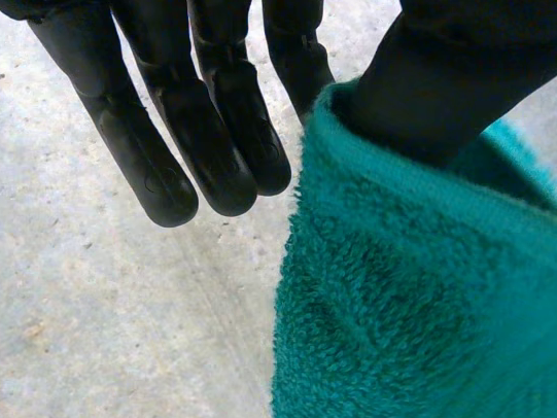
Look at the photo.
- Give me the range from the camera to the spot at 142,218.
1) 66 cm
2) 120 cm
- 1
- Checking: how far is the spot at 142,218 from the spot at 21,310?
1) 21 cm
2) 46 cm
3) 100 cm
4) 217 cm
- 1
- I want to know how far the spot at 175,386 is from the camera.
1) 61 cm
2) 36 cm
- 1
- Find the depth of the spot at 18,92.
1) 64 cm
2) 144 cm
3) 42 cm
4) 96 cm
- 1
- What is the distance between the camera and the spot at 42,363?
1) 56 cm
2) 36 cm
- 1
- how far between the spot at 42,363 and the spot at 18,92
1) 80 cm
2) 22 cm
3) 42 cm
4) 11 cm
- 3
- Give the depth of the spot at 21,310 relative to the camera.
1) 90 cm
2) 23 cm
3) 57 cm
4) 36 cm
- 3
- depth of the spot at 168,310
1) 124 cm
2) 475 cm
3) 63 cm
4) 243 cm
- 3
